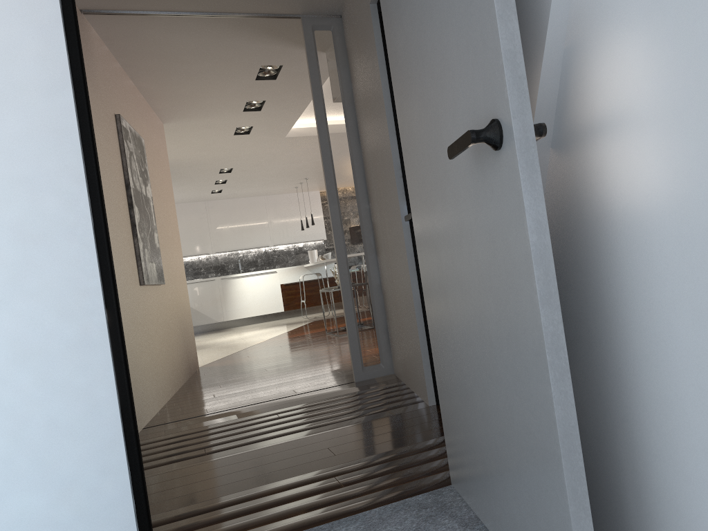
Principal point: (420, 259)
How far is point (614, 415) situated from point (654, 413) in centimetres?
15

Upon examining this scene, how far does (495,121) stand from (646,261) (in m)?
0.37

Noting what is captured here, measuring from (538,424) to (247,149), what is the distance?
290 inches

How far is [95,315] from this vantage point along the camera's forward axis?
1.59 m

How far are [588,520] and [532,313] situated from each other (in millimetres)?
381

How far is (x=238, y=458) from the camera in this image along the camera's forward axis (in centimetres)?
269

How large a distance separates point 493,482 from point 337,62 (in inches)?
133

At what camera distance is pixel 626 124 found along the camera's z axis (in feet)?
3.45

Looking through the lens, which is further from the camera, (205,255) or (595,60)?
(205,255)

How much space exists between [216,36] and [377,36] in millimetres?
1685

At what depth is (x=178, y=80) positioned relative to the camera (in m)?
4.99

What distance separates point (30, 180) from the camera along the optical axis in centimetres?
155

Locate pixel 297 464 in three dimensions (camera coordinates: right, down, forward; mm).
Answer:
(-500, 832, 2464)

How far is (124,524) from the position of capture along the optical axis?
1588 millimetres

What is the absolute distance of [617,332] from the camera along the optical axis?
1.18m

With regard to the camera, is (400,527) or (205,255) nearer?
(400,527)

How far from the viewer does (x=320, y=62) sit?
4.15 m

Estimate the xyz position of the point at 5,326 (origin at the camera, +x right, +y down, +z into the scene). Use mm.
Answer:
(-1033, 167, 1514)

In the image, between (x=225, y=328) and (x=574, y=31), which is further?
(x=225, y=328)

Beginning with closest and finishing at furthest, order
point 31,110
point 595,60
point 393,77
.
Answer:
point 595,60 → point 31,110 → point 393,77

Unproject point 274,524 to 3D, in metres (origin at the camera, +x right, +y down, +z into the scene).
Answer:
(-0.46, 0.82, 1.89)

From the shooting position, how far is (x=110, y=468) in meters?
1.58

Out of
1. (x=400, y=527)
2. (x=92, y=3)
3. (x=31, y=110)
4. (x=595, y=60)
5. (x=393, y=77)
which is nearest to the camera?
(x=595, y=60)
